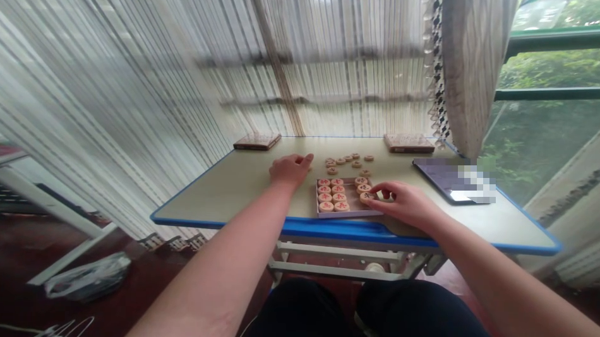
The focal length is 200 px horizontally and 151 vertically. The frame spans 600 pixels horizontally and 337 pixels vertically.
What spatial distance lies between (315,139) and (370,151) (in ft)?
0.68

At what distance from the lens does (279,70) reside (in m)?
0.50

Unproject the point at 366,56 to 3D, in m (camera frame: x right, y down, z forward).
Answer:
(0.164, -0.365, 0.437)

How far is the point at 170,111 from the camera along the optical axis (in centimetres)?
57.8

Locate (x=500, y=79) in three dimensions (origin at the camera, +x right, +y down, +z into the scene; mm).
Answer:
(4472, -2605, 3738)

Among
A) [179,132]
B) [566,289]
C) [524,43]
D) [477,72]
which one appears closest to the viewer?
[477,72]

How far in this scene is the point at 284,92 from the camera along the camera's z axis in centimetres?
56.0

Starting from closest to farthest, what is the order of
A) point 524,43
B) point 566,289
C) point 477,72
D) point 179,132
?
point 477,72 < point 524,43 < point 179,132 < point 566,289

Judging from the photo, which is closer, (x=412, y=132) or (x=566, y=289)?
(x=412, y=132)

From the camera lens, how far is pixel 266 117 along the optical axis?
65.4 cm

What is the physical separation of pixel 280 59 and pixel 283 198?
0.47m

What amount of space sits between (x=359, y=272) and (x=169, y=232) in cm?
103.7

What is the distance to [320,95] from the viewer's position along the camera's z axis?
528 mm

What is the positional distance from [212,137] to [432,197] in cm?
66.7

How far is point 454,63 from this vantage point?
334 mm

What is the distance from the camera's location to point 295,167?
0.41 meters

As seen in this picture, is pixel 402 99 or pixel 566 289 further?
pixel 566 289

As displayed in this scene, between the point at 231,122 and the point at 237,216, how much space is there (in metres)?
0.50

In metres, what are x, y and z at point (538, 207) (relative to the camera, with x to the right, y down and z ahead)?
(0.872, 0.190, 0.664)

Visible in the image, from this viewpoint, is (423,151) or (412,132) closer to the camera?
(423,151)

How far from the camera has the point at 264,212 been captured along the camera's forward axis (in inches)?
12.94

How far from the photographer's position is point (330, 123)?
0.62 m

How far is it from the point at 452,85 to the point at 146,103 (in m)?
0.81
